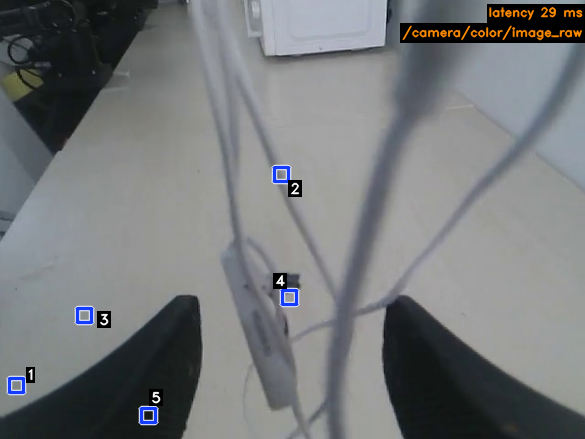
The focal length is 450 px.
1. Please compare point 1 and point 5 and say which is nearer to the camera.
Point 5
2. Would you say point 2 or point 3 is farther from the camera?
Point 2
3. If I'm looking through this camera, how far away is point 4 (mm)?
431 mm
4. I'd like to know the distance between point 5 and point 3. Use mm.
390 mm
